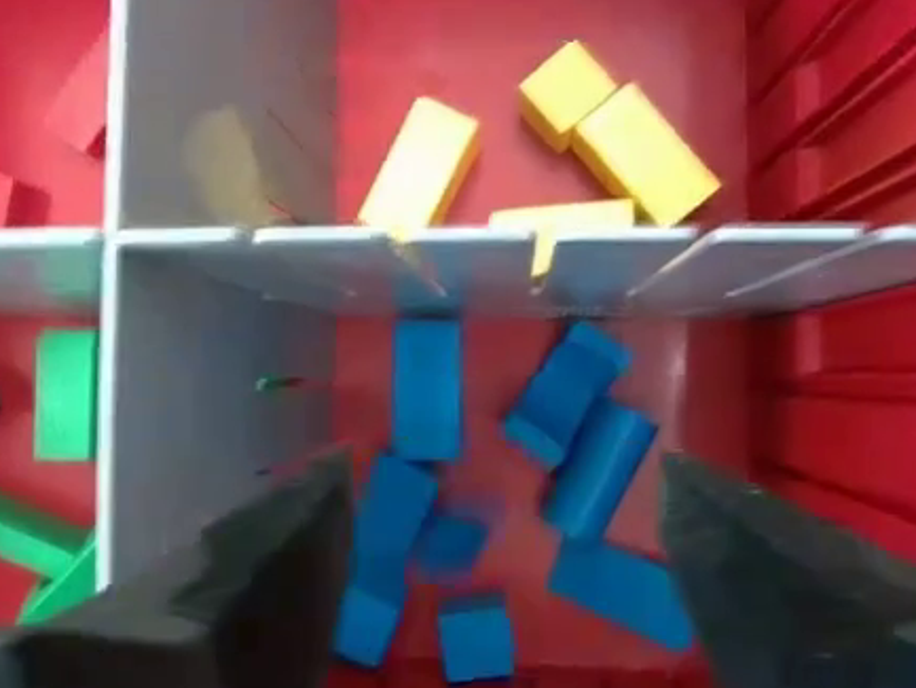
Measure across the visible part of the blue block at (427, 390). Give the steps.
Actual size ≈ 3.0 cm
Opposite edges: (392, 390), (460, 390)
Size in the image = 460 − 392 = 68 px
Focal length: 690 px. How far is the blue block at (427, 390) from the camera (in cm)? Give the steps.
Distance from the camera = focal length × actual size / size in the image = 690 × 3.0 / 68 = 30.4 cm
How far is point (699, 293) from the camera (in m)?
0.228
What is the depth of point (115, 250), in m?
0.148
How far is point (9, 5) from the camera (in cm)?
35.8
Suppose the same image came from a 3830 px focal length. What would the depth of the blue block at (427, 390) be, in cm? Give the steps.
Distance from the camera = focal length × actual size / size in the image = 3830 × 3.0 / 68 = 169.0 cm
